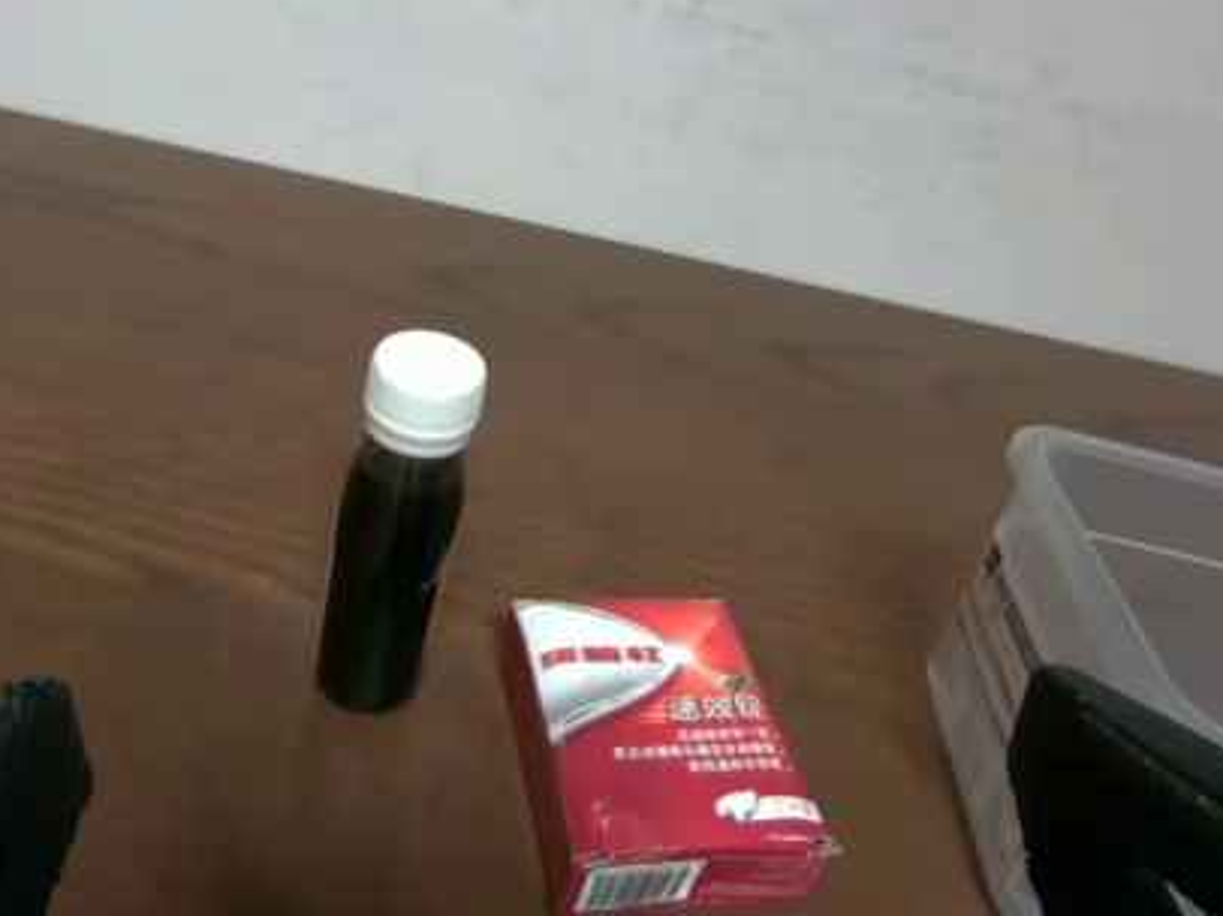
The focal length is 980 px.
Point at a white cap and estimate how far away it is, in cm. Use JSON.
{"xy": [429, 369], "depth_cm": 23.9}
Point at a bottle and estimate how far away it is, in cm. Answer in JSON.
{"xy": [402, 510], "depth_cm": 25.1}
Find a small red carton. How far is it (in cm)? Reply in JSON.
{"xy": [676, 815], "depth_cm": 24.4}
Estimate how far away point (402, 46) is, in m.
0.545
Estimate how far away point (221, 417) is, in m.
0.390
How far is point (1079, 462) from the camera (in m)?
0.321
